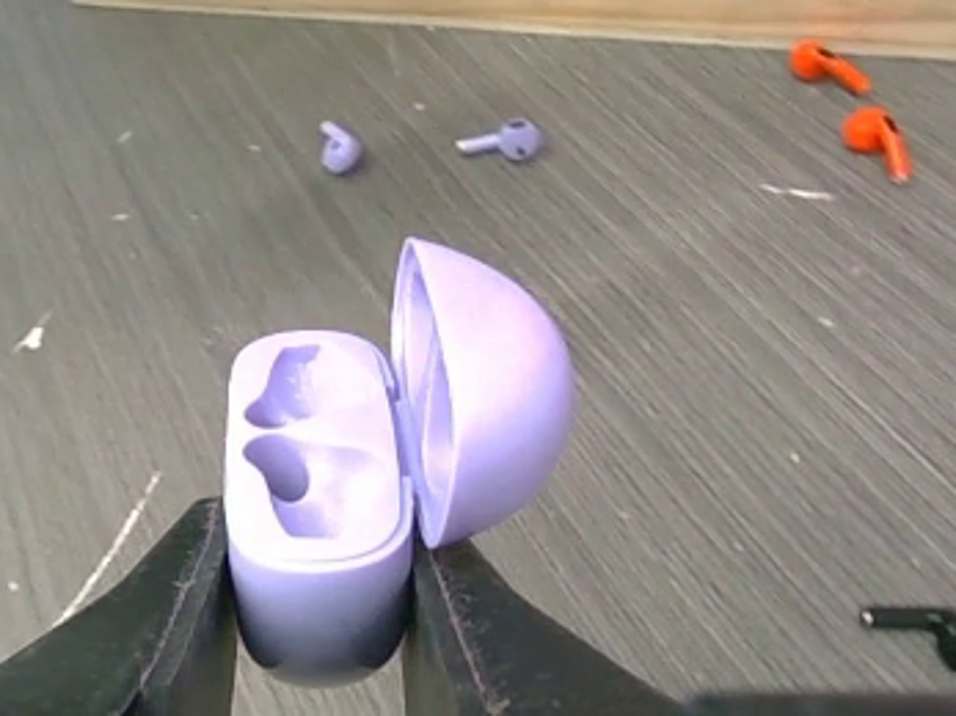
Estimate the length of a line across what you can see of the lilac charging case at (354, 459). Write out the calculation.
Actual span ≈ 4.5 cm
Edge pixels: (234, 593), (513, 284)
Span in pixels = √((513 - 234)² + (593 - 284)²) = 416 px
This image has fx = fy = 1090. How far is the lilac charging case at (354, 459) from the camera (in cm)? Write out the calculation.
Distance from the camera = focal length × actual span / span in pixels = 1090 × 4.5 / 416 = 11.8 cm
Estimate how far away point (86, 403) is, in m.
0.400
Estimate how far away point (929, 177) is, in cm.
37.1
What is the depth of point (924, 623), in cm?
27.7
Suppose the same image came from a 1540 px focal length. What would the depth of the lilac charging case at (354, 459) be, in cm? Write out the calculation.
Distance from the camera = focal length × actual span / span in pixels = 1540 × 4.5 / 416 = 16.7 cm
